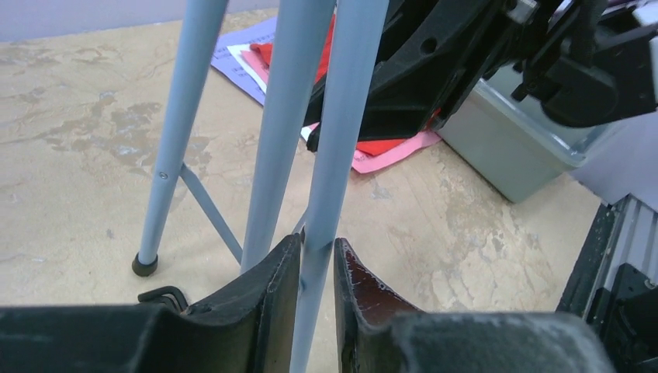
**Question:** After a horizontal flip of this photo, the pink page at column 366, row 163 would be on which side of the gripper: right or left? Answer in JSON.
**Answer:** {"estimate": "left"}

**Question:** A helper must lay a rope straight from the camera to one object. Which requires the shortest rope, the pink page at column 366, row 163 or the leg at column 359, row 65? Answer in JSON.
**Answer:** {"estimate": "the leg"}

